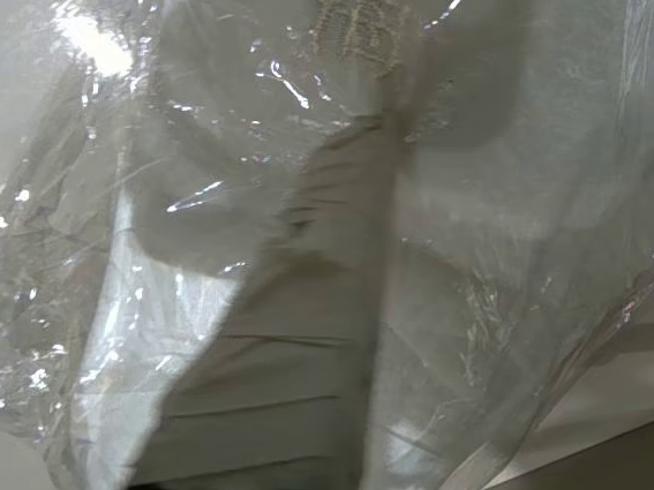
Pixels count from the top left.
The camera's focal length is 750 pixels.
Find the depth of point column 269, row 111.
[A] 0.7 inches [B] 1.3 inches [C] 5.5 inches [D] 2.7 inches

[C]

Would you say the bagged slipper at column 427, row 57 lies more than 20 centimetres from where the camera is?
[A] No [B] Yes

[A]

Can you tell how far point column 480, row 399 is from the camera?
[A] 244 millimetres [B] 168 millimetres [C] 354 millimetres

[B]

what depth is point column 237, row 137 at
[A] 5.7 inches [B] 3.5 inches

[A]

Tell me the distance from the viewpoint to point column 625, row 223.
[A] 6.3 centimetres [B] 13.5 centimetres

[B]

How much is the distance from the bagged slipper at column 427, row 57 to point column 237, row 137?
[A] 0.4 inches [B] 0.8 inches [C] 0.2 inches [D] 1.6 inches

[D]

